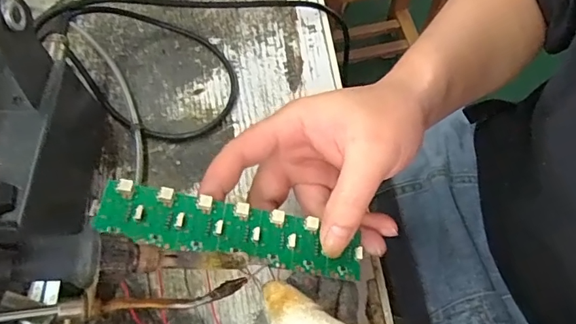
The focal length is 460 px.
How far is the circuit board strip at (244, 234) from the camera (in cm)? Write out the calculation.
Opposite edges: (97, 204), (361, 258)
True span ≈ 14.1 cm
Span in the image = √((361 − 97)² + (258 − 204)²) = 269 px
Distance from the camera = focal length × true span ÷ span in the image = 460 × 14.1 ÷ 269 = 24.1 cm
